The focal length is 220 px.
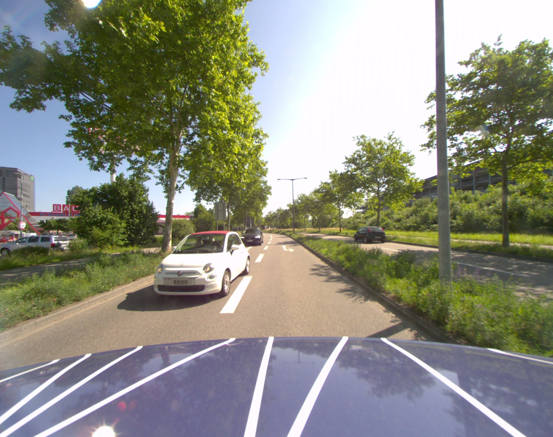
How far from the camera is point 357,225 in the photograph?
216 feet

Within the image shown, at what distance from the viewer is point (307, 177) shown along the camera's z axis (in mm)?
38964

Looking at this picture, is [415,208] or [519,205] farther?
[415,208]

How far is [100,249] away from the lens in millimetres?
16921

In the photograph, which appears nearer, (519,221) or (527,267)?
(527,267)

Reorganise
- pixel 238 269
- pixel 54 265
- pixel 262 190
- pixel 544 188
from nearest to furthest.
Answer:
1. pixel 238 269
2. pixel 54 265
3. pixel 544 188
4. pixel 262 190

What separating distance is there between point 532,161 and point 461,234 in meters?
14.2

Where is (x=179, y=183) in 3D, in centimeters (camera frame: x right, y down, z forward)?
(-697, -245, 1569)

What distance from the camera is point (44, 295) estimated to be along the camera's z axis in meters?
4.60

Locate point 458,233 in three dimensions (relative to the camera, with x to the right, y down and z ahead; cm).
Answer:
(2113, 183, 2589)

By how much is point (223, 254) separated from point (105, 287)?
3.08 meters

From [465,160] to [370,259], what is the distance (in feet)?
39.3

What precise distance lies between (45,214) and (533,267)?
115210mm

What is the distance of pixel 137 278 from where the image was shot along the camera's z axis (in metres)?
6.35

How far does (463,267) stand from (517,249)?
532cm

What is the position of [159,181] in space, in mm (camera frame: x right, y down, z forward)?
(-7973, -2478, 14820)

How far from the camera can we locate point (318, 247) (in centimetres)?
1311

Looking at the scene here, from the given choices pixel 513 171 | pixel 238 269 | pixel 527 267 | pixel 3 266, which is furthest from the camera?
pixel 513 171

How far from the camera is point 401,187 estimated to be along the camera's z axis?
2301cm

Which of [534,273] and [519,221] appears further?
[519,221]

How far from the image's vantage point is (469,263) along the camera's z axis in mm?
9258

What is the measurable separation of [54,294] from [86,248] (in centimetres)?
1400

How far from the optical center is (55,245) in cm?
1883
